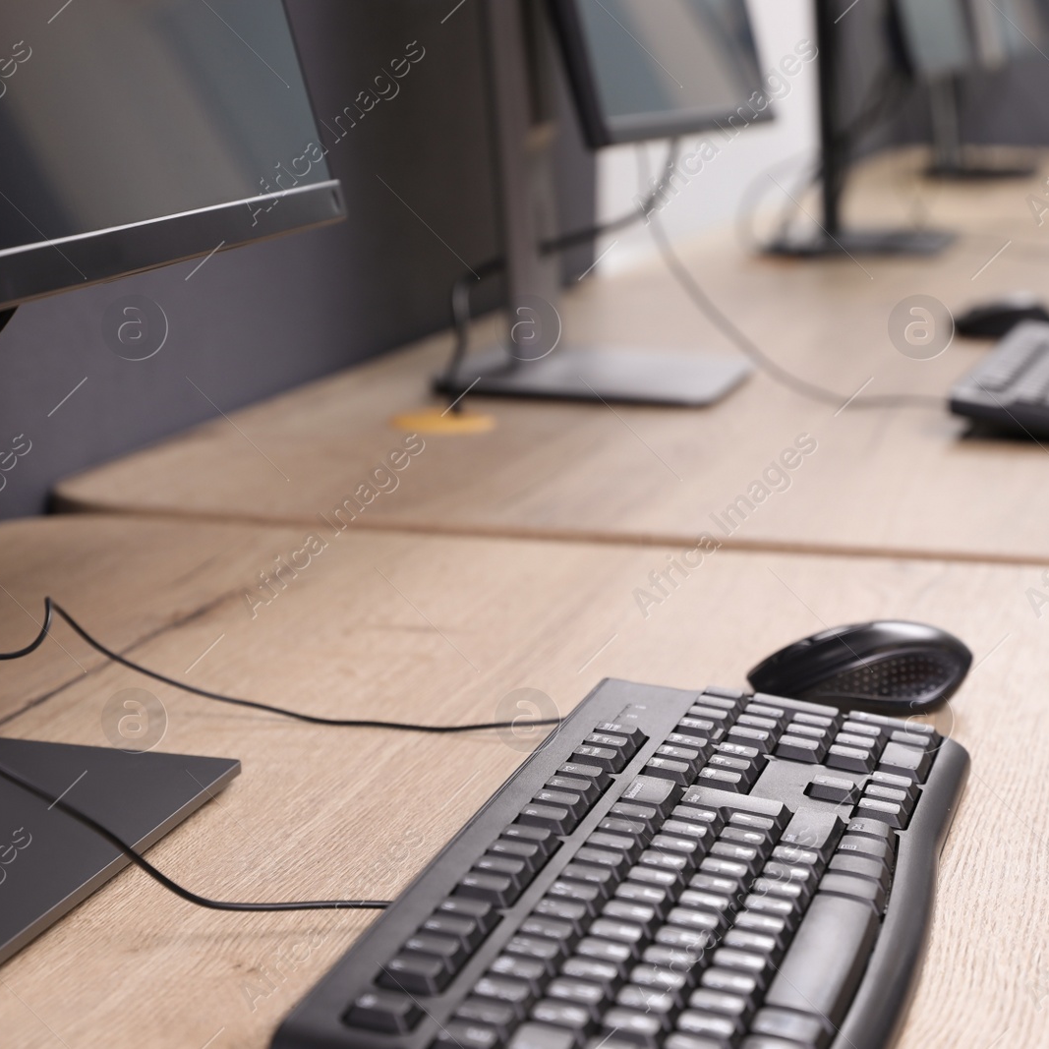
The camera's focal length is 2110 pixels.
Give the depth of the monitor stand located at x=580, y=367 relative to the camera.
~67.9 in.

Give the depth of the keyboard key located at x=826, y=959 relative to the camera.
~34.8 in.

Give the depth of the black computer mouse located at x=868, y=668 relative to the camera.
~42.6 in.

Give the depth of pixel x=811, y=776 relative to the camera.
~39.1 in.

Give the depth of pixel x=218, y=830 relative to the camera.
~39.2 in.

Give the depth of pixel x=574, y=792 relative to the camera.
~38.0 in.

